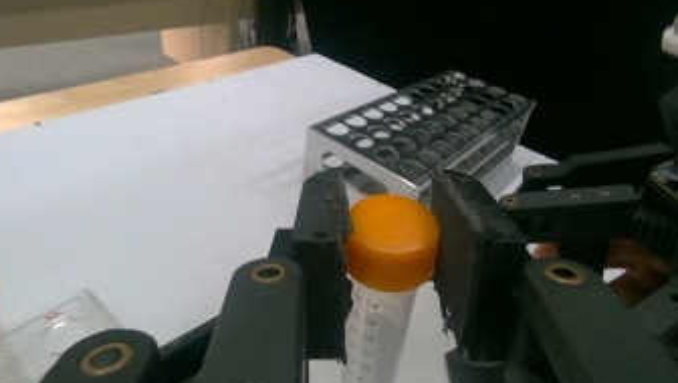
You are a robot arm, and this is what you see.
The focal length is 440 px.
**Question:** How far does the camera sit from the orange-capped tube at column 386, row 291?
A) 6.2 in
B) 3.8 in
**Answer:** B)

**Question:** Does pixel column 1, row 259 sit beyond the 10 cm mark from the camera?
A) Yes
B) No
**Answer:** A)

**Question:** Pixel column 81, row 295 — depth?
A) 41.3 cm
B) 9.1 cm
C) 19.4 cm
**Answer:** C)

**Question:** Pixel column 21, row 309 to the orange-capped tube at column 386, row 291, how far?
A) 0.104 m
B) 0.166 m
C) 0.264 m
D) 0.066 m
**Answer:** C)

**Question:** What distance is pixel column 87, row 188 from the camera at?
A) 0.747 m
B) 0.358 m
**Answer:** B)

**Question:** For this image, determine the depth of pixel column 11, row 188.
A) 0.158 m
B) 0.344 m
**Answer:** B)

